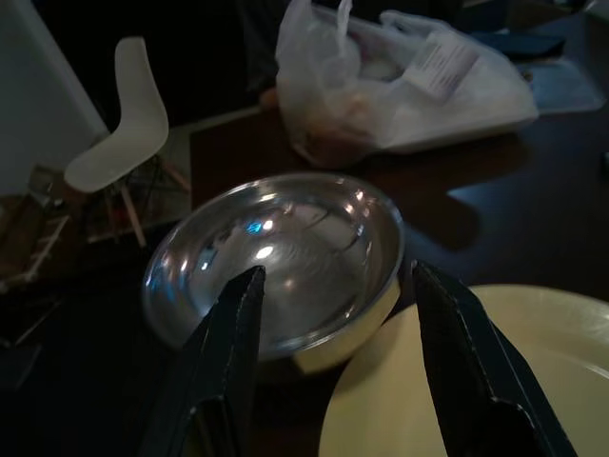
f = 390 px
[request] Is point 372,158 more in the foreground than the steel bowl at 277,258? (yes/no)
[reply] no
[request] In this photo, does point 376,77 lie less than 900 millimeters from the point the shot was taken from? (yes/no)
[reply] yes
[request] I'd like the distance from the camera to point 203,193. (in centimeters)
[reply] 45.8 centimeters, roughly.
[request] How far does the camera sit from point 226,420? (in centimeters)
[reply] Estimated at 6.8 centimeters.
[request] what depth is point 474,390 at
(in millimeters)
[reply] Roughly 71 millimeters.
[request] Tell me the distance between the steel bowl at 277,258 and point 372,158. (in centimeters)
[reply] ~21.9 centimeters
